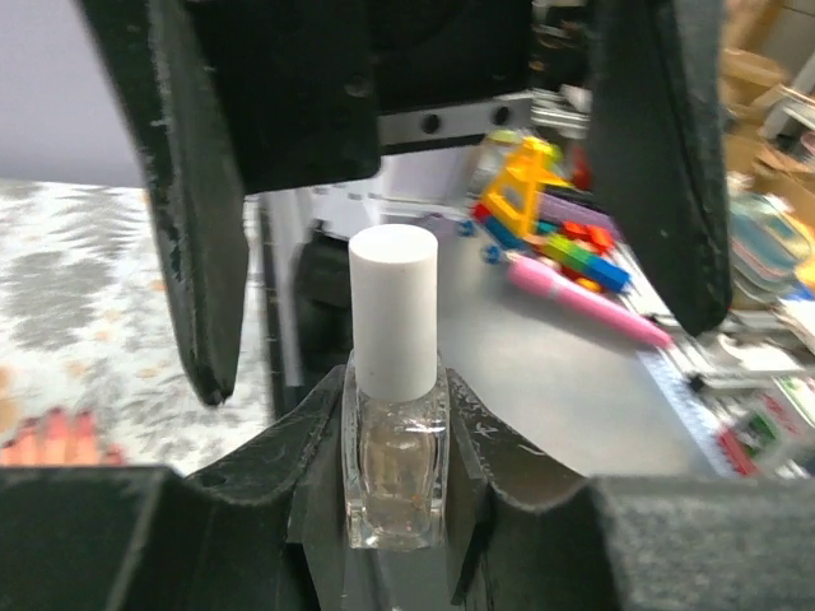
**Which is the shorter object by length in real life, the bottle or the white cap located at (391, 248)?**
The white cap

**As seen in the frame, should the bottle be carried up or down to reach the white cap located at (391, 248)?**
Up

